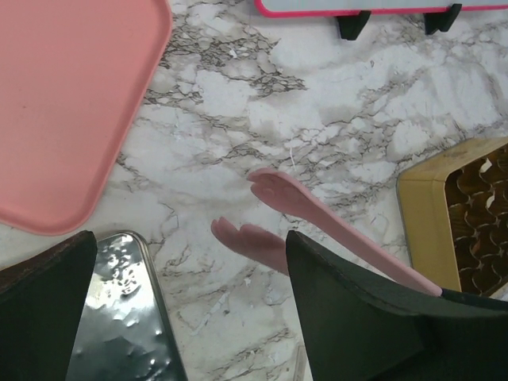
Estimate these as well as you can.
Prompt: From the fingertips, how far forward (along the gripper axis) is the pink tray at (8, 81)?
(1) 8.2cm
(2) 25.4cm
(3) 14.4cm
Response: 3

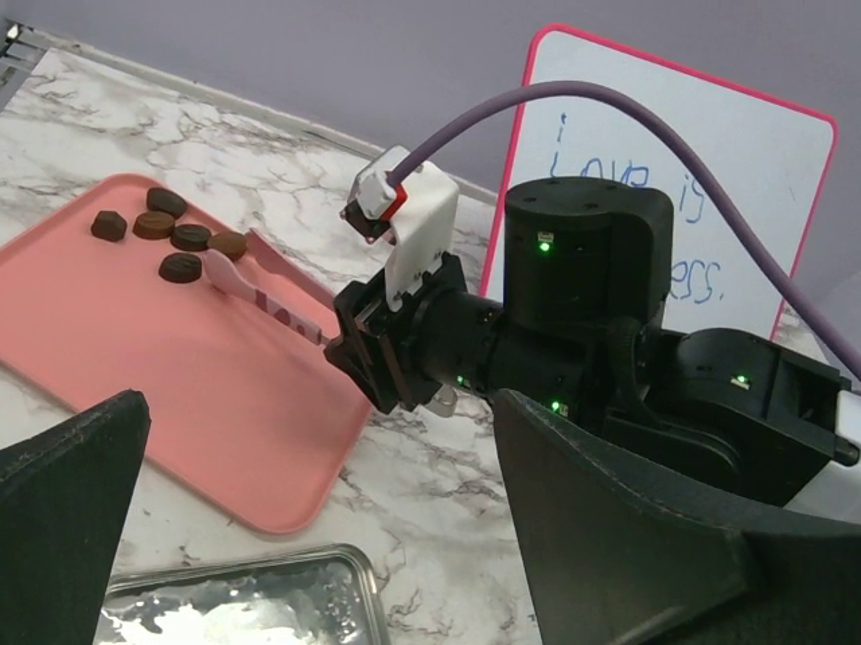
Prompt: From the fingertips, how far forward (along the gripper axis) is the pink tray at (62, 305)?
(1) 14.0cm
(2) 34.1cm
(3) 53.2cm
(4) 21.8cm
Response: 4

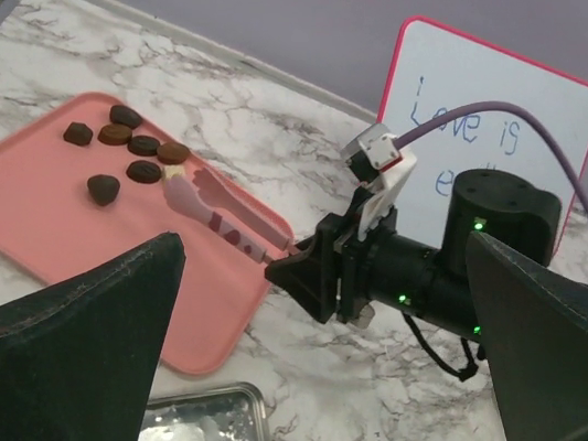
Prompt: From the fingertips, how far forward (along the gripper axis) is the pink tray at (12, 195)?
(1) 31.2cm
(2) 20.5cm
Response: 2

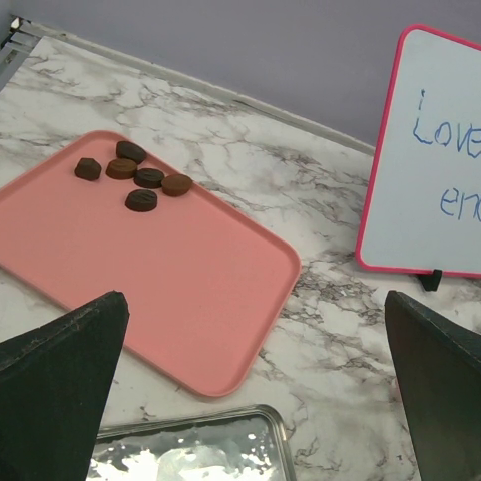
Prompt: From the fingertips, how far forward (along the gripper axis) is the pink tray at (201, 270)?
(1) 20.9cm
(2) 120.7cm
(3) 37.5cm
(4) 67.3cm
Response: 1

